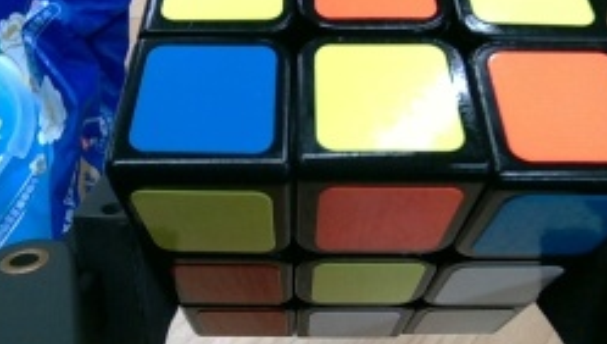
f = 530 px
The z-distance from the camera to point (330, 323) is 9.8 cm.
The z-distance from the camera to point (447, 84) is 6.1 cm.
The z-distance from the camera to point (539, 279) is 8.2 cm.
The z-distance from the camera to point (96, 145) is 20.0 cm.
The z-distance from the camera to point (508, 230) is 6.6 cm.
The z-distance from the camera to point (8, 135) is 19.0 cm.
